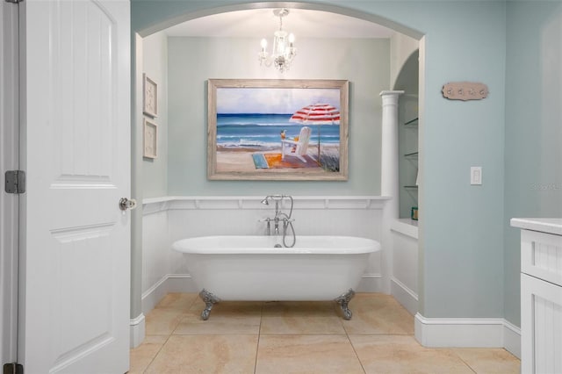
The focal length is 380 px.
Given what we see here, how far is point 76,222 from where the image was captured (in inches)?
69.8

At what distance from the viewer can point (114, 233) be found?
202 centimetres

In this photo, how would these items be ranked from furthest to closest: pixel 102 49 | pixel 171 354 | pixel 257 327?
pixel 257 327 → pixel 171 354 → pixel 102 49

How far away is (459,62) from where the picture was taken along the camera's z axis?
8.31ft

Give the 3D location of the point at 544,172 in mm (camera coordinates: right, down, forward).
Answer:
(1496, -82, 2150)

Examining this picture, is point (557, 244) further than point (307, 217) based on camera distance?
No

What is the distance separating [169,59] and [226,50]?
0.58 m

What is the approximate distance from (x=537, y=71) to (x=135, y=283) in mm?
2827

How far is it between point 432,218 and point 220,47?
260 centimetres

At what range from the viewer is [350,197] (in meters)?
3.73

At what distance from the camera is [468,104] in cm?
253

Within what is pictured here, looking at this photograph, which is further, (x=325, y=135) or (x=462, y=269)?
(x=325, y=135)

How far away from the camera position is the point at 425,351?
245 cm

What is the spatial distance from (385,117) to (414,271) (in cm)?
149

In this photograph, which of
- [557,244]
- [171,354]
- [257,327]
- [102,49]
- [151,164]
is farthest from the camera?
[151,164]

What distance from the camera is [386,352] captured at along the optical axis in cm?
243

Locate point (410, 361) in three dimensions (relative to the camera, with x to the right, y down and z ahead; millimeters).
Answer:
(787, 1059, 2305)

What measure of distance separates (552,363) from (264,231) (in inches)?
107

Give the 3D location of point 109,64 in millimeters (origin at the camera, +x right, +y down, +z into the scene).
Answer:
(-898, -641, 1983)

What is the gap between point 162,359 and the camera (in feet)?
7.61

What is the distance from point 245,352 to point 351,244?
1455mm

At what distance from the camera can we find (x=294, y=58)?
12.5ft
